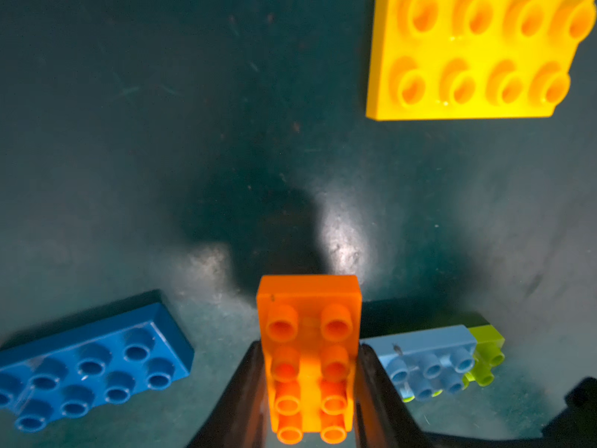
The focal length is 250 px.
The camera is separated from pixel (78, 101) by 7.2 cm.
Pixel (158, 395) is at a depth of 12.6 cm.
The camera sees pixel (319, 319) at a depth of 7.8 cm.
